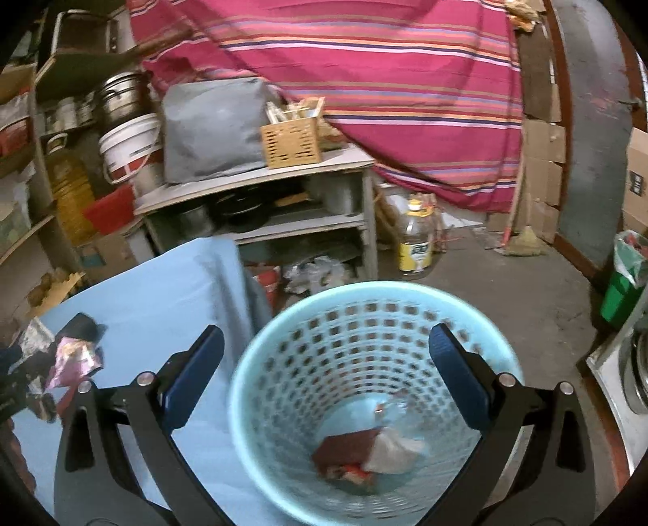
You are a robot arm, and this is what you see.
What's the camera's distance to the spot at pixel (444, 169)? 102.2cm.
how far is it the blue basket near (259, 376) to the spot at pixel (132, 359) 19.4cm.
Tell me the distance from the viewpoint to the blue basket near (259, 376). 21.4cm.
What's the length of the vector from the spot at pixel (444, 169) to the spot at pixel (216, 82)? 101.2cm.
Which is the more faraway one, the spot at pixel (223, 387) or the spot at pixel (456, 387)? The spot at pixel (223, 387).
depth from camera for the spot at pixel (296, 239) 107.4cm.
How much distance separates the camera from the spot at pixel (132, 359)? 23.8cm.
